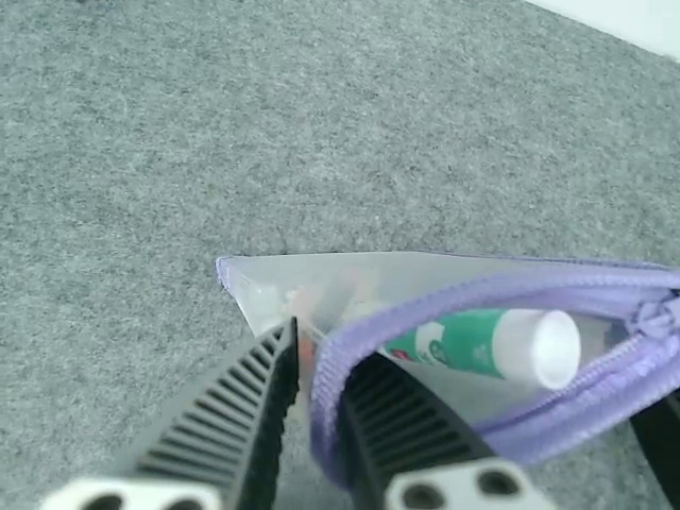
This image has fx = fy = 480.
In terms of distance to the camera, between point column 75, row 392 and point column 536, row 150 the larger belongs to point column 536, row 150.
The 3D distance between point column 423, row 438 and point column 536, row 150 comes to 0.357 metres.
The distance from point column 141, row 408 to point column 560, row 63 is 0.438 metres.
